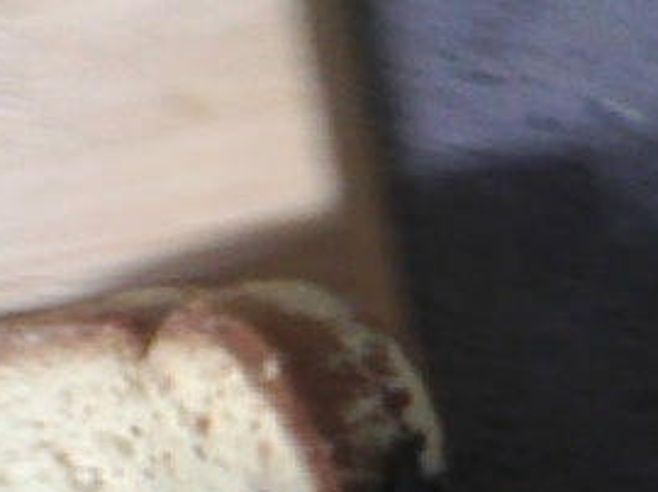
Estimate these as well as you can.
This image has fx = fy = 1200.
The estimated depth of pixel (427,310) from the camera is 18.5 centimetres.
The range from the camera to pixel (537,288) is 17.6 centimetres.
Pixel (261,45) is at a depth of 17.7 centimetres.
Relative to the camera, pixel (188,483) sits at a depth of 12.8 centimetres.
